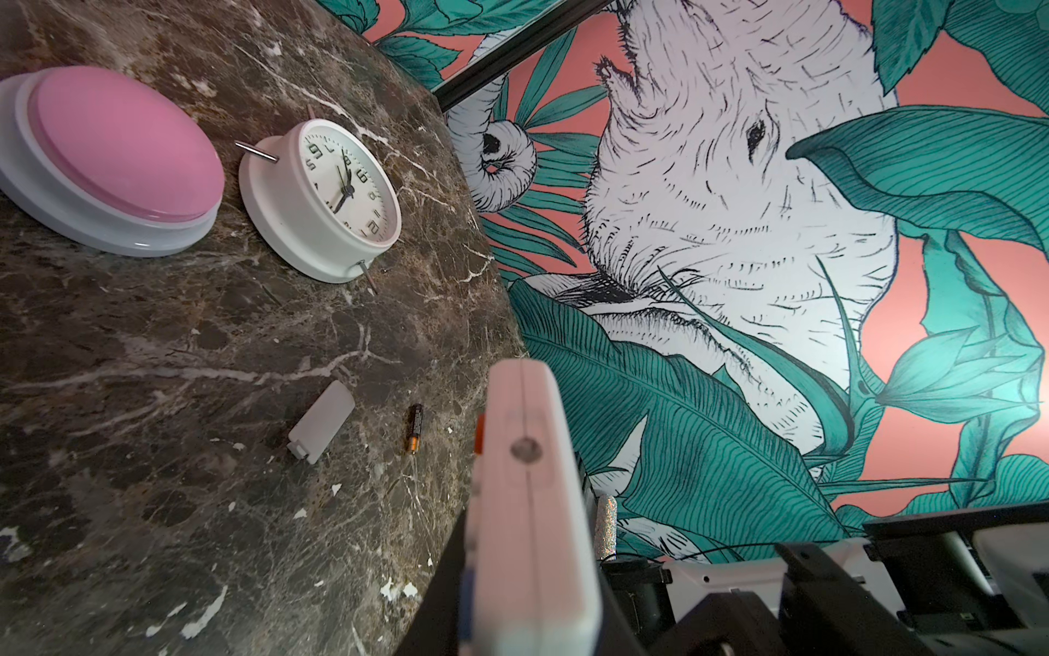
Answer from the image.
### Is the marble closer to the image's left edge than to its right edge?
Yes.

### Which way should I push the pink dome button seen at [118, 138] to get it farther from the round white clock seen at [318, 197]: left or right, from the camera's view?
Left.

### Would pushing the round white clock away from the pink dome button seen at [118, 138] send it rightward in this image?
Yes.

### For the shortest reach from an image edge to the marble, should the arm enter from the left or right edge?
Left.

